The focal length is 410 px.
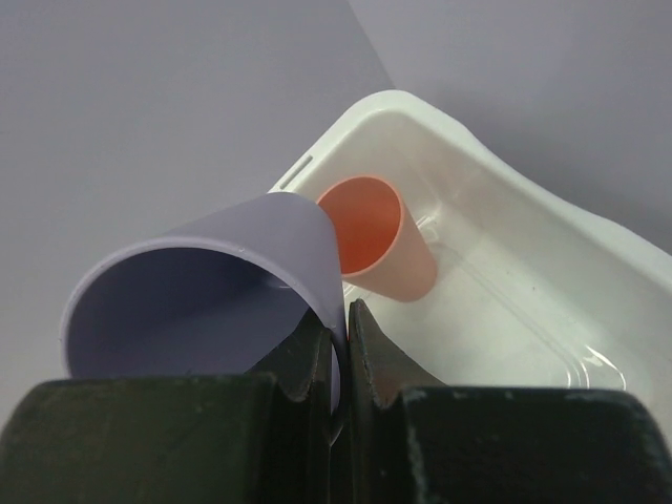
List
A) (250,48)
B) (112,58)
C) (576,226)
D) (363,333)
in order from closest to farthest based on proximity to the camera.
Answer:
(363,333)
(576,226)
(112,58)
(250,48)

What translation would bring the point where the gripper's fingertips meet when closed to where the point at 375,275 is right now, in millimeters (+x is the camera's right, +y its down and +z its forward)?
(25, -5, 166)

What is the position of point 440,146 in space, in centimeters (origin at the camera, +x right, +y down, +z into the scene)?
(7.2, -8.3, 30.7)

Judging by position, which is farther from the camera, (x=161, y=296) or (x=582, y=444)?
(x=161, y=296)

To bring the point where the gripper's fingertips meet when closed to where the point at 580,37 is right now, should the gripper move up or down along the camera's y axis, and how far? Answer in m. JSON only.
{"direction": "up", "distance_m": 0.146}

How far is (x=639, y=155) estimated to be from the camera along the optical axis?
0.922ft

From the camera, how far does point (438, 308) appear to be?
0.398 metres

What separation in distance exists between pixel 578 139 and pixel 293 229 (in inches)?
10.40

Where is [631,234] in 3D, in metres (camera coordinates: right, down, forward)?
(0.148, -0.012, 0.211)

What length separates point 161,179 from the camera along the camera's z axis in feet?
1.155

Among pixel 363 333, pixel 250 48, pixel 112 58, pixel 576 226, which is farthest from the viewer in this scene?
pixel 250 48

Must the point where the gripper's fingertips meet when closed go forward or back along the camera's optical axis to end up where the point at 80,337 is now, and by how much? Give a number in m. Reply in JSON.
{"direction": "back", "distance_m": 0.033}

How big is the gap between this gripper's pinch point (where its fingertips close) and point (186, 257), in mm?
60

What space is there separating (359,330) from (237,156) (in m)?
0.318

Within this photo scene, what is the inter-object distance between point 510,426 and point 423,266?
0.341m

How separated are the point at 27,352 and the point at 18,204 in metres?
0.143

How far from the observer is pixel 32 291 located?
1.097 ft

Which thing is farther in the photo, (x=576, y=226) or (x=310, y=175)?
(x=310, y=175)

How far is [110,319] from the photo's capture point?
0.125 meters

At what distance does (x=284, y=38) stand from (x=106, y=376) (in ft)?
1.059

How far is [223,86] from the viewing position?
0.344m

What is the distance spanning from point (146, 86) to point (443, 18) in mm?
230

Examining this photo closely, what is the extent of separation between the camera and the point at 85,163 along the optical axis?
1.019ft

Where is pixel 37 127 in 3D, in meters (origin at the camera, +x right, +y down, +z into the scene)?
(-0.212, -0.090, 0.281)

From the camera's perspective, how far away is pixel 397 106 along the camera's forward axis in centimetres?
32.2

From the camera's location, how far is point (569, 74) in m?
0.265

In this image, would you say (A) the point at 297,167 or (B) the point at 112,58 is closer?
(B) the point at 112,58
